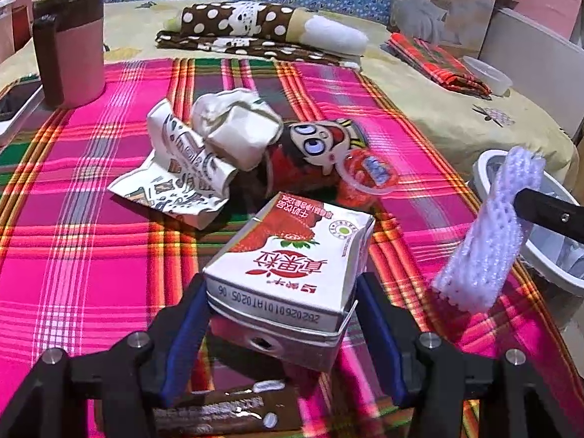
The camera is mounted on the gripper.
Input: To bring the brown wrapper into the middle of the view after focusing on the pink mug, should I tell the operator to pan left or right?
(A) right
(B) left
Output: A
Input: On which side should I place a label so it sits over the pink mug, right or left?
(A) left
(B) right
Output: A
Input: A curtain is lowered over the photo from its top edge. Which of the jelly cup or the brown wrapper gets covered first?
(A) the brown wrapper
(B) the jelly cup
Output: B
